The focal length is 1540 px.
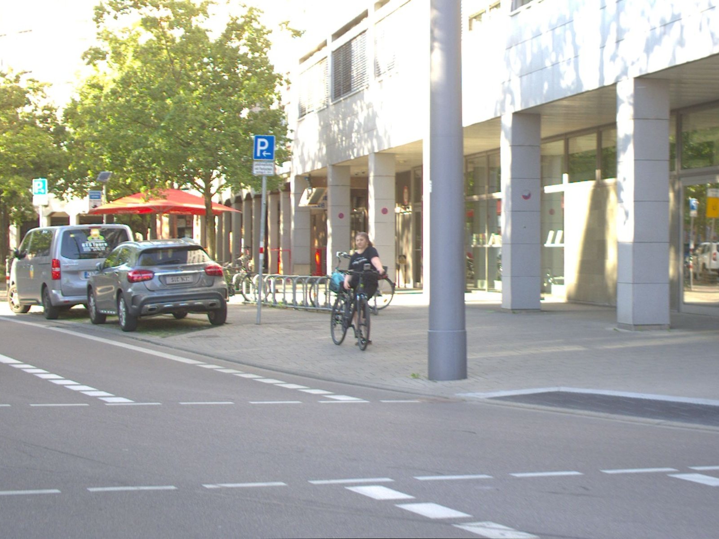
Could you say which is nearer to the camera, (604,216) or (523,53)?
(523,53)

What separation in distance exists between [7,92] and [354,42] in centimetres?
2290

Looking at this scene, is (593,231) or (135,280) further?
(593,231)

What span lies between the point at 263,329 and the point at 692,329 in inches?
235

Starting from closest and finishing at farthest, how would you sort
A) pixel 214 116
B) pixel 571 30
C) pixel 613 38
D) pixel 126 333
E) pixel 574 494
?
1. pixel 574 494
2. pixel 126 333
3. pixel 613 38
4. pixel 571 30
5. pixel 214 116

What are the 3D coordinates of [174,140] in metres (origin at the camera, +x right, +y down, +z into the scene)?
(-4.97, -3.45, 41.47)

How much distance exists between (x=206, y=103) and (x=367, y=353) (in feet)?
81.6

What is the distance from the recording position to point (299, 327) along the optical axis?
71.1ft

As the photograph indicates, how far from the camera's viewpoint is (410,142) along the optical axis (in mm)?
43373

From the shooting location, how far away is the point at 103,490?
26.0 ft

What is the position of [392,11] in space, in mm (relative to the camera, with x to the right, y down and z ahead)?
(861, -6567, 39412)

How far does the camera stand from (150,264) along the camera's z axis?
2578cm

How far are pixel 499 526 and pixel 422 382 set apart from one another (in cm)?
768

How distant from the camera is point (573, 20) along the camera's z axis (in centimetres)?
2557

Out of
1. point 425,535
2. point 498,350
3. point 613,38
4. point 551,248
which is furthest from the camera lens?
point 551,248

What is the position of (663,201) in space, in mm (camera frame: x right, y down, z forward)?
(4445, -992, 22463)

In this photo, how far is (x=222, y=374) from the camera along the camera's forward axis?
49.3 feet

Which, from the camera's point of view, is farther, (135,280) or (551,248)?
(551,248)

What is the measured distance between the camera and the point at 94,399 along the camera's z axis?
12.6 meters

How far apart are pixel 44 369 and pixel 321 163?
3628 cm

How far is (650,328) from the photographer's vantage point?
1987 centimetres

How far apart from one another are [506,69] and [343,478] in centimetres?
2126

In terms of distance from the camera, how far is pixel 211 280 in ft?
85.8
